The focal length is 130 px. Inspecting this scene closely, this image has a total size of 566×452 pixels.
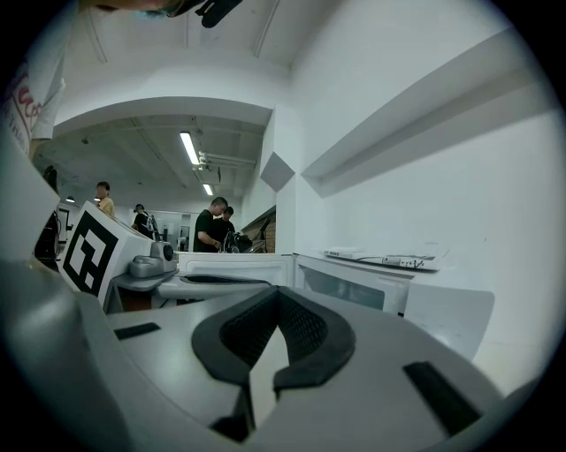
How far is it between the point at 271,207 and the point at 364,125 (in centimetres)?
132.3

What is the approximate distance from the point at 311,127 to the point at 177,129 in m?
3.44

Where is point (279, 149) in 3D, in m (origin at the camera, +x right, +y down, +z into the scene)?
(-0.024, -0.497, 0.822)

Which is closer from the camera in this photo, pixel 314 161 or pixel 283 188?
pixel 314 161

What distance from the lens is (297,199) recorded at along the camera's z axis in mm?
818

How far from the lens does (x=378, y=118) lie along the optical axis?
34.6cm

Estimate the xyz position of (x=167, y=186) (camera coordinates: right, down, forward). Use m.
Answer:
(-4.931, -1.606, 4.578)

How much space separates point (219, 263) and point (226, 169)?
4.05m

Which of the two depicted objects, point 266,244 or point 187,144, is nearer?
point 266,244

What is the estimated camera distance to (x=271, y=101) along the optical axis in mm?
956

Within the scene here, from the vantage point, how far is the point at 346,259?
26.3 cm

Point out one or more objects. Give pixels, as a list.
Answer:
- microwave [355,285]

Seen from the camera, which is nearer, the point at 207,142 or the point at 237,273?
the point at 237,273

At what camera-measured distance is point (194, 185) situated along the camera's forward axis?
194.14 inches

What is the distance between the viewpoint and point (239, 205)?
17.755 ft

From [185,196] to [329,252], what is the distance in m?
6.29

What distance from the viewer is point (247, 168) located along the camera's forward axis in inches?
127.18

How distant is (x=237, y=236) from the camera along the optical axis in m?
1.73
